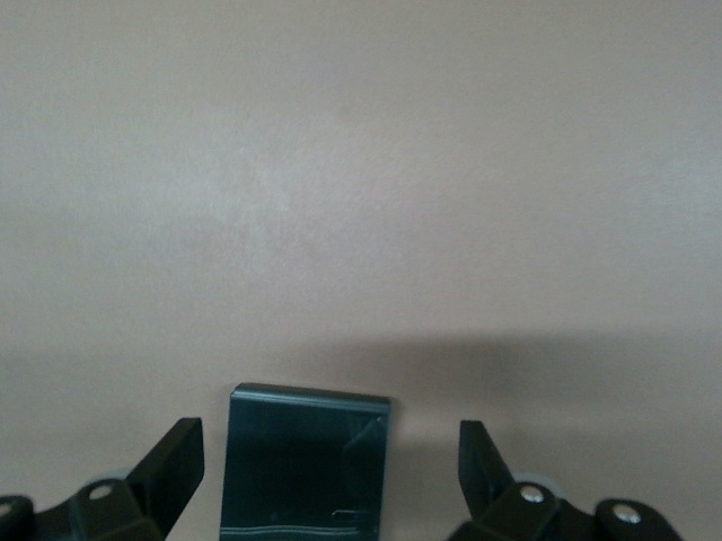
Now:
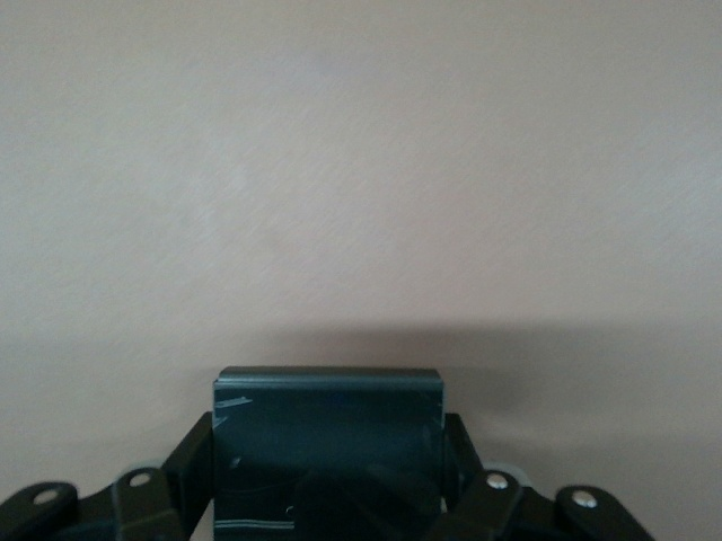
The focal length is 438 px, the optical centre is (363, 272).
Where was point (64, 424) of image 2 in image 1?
[150, 392]
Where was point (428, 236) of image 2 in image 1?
[425, 247]
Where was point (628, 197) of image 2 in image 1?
[581, 215]
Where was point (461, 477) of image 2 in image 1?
on the gripper
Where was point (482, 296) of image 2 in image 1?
[467, 293]
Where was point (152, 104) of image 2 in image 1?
[213, 148]
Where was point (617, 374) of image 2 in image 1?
[573, 353]
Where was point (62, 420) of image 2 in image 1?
[149, 389]
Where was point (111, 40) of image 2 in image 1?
[181, 100]
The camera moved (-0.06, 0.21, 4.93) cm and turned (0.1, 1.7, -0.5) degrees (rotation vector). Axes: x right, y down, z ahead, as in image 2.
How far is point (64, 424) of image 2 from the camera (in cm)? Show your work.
In image 1: (150, 392)
Lens distortion: small
With the camera's turn undone = (150, 392) rotated by (-0.1, -1.7, 0.5) degrees = (133, 393)
Shift in x = 133 - 64 = 69 px
Pixels from centre = 133 - 363 = -230 px
Depth = (focal length * move right - pixels from centre * move ahead) / shift = (438 * (-0.06) - (-230) * 4.93) / 69 = (-26.28 - (-1133.9)) / 69 = 1107.62 / 69 = 16.1 cm
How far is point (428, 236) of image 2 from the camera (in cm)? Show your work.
In image 1: (425, 247)
Lens distortion: small
With the camera's turn undone = (425, 247) rotated by (-0.1, -1.7, 0.5) degrees = (412, 248)
Shift in x = 412 - 428 = -16 px
Pixels from centre = 412 - 363 = 49 px
Depth = (focal length * move right - pixels from centre * move ahead) / shift = (438 * (-0.06) - 49 * 4.93) / (-16) = (-26.28 - 241.57) / (-16) = -267.85 / (-16) = 16.7 cm
